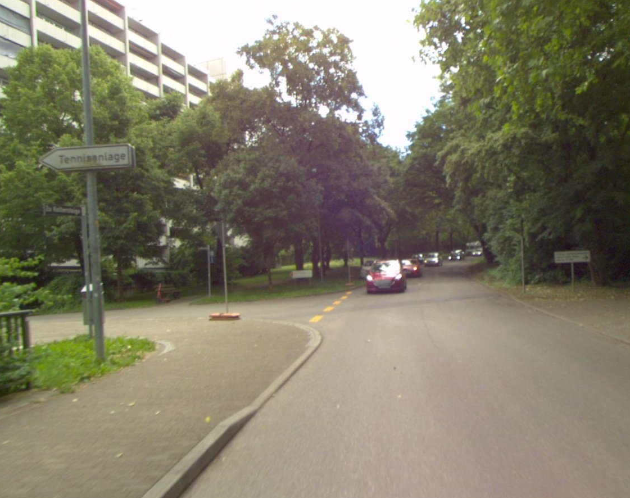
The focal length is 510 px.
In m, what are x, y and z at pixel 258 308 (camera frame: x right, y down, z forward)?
(-2.07, 2.37, 20.32)

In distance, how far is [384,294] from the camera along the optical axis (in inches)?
893

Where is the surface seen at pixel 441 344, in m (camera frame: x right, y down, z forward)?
(2.44, 1.82, 9.38)

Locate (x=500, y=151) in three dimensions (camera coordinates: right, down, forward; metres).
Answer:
(6.70, -3.47, 17.70)

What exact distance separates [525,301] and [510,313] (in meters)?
3.08

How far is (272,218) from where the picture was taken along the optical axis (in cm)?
2719

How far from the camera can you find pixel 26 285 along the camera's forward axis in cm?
920

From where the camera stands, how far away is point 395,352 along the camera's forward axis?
887cm

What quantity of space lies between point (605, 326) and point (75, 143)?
27.9m

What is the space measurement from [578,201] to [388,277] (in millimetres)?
9948

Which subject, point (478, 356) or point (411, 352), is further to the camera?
point (411, 352)

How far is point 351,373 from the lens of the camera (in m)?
7.76

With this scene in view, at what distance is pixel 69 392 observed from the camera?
6800 mm

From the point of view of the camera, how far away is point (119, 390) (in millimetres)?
7123

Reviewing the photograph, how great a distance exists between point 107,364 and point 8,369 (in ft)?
6.25

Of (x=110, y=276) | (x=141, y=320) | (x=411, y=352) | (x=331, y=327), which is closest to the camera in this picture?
(x=411, y=352)

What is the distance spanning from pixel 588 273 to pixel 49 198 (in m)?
28.7

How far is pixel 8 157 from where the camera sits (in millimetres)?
33676

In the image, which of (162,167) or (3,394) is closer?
(3,394)

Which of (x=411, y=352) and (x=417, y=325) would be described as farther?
(x=417, y=325)

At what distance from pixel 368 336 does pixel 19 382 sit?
6420 millimetres

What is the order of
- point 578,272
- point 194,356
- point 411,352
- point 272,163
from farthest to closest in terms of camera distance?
point 272,163, point 578,272, point 194,356, point 411,352

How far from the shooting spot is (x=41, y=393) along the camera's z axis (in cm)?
673
